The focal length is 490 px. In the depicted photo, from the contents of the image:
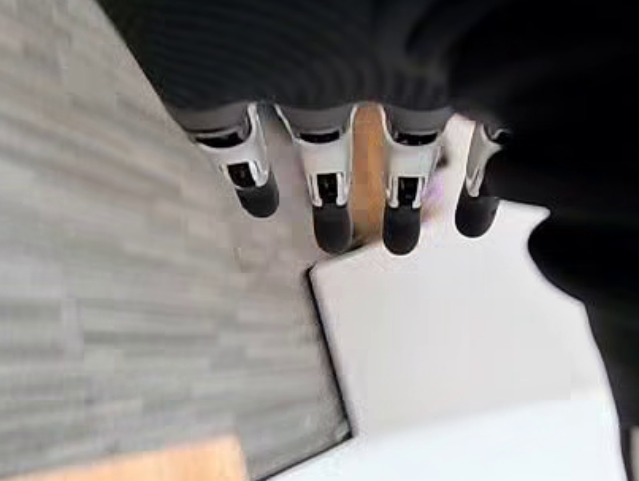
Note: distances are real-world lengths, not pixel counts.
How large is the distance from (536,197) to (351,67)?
3.3 centimetres

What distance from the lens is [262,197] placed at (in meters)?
0.180

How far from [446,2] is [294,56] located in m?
0.025

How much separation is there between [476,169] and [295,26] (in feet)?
0.296

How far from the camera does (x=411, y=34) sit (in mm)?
66

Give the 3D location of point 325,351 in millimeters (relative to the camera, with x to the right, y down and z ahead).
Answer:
(20, 359, 1575)

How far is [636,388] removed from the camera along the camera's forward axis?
0.205 ft

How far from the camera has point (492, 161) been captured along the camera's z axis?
7.2 cm

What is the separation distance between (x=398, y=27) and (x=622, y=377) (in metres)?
0.057

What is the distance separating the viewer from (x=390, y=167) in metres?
0.162

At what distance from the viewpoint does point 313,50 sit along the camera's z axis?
7.6cm

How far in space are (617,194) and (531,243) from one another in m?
0.022

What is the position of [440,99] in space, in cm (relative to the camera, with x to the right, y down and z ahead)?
(1.9, -2.2, 8.0)

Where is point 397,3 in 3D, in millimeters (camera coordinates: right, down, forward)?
(10, -28, 63)

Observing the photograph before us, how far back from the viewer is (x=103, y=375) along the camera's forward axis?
88.7 cm

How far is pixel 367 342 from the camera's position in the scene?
1.550 m

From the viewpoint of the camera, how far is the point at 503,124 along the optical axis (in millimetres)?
67

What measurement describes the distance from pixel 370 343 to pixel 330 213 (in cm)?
140.0
